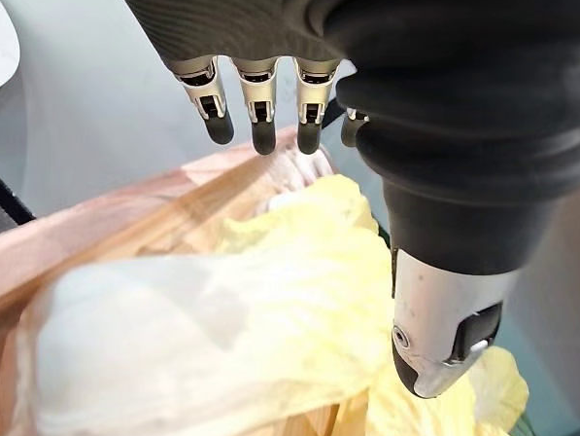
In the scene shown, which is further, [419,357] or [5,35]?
[5,35]

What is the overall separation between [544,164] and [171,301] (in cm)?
14.2

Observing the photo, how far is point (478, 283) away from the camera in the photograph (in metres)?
0.073

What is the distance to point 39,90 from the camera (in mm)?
703

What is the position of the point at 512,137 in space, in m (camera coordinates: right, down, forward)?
(0.039, -0.014, 0.052)

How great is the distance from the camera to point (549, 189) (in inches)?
2.18

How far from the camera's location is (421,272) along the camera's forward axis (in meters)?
0.078

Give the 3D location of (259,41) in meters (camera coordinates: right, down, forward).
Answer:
(-0.008, -0.048, 0.081)

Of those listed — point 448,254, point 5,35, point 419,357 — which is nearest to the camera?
point 448,254

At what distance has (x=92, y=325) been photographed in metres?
0.117

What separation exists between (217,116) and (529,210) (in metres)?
0.140

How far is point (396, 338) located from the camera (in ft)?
0.323

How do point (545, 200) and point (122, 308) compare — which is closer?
point (545, 200)

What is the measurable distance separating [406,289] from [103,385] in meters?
0.113

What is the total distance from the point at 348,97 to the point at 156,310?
121 mm

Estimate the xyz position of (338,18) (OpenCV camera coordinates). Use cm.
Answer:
(0.9, -3.8, 5.7)

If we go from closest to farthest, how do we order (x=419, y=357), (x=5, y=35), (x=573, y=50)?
(x=573, y=50), (x=419, y=357), (x=5, y=35)

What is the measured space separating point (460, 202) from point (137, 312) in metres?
0.130

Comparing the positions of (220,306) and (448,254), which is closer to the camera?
(448,254)

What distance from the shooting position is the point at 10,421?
0.102 metres

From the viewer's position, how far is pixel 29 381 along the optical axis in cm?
10.4

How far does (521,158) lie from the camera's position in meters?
0.054

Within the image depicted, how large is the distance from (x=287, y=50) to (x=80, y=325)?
0.124 m
